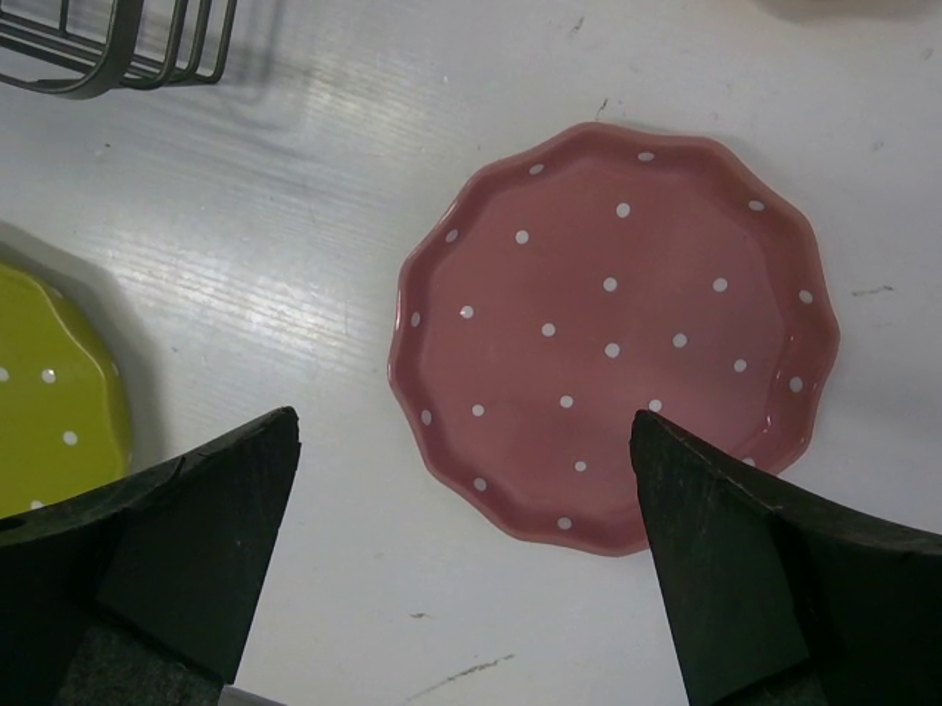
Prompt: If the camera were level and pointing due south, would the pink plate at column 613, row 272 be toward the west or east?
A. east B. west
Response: B

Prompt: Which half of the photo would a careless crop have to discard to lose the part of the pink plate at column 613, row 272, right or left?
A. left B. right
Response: B

